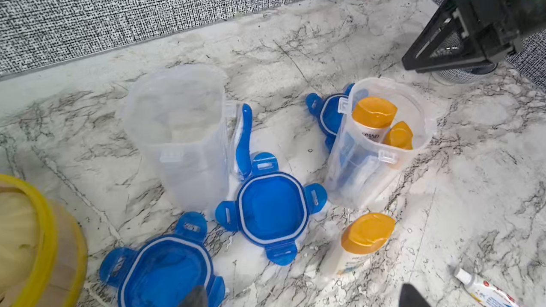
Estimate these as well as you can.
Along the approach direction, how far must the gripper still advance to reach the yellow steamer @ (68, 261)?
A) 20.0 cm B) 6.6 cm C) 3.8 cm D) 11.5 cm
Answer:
D
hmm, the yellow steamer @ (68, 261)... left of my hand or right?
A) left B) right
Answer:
A
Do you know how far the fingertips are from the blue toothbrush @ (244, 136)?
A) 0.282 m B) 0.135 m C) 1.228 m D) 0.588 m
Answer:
A
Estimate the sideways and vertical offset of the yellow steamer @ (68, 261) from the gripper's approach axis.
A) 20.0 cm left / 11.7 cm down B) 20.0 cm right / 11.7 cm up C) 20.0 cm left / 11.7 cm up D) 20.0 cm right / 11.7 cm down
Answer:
A
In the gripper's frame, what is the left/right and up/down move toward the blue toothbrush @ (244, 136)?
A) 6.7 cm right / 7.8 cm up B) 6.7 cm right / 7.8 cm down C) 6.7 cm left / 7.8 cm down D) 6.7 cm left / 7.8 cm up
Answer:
C
